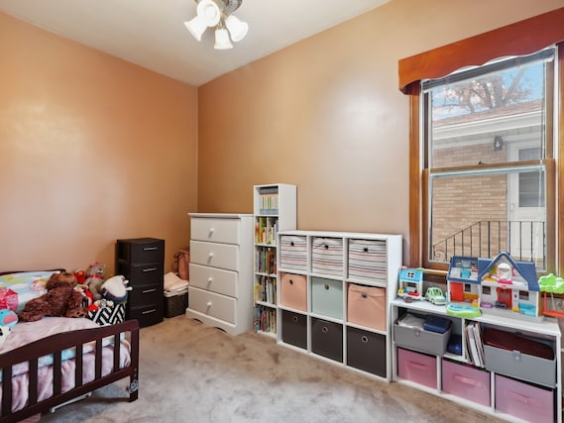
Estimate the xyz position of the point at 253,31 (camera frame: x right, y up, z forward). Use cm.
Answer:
(-27, 169, 284)

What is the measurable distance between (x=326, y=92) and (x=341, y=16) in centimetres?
63

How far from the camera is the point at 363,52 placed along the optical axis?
2.57 m

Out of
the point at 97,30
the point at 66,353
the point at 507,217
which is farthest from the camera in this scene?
the point at 97,30

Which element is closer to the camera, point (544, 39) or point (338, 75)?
point (544, 39)

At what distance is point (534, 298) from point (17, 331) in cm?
327

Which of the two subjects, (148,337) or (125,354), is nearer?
(125,354)

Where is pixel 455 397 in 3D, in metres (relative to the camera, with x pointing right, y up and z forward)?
(1.09, -1.17, 1.89)

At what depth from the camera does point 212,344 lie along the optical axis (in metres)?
2.68

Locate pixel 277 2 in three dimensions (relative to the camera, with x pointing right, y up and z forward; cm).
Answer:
(-4, 169, 245)

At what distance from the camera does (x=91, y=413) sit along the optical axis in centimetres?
177

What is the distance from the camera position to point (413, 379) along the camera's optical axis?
2058 mm

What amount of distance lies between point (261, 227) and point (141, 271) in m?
1.33

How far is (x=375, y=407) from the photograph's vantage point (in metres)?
1.82

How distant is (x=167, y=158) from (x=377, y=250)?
286 centimetres

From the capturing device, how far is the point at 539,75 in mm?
1927

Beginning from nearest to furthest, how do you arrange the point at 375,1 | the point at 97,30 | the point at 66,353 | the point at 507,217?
the point at 66,353
the point at 507,217
the point at 375,1
the point at 97,30

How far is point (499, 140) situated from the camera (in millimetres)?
2074

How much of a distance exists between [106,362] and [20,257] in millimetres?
1663

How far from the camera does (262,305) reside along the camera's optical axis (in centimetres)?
297

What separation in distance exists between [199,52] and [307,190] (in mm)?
1890

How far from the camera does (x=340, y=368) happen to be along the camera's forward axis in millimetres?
2294
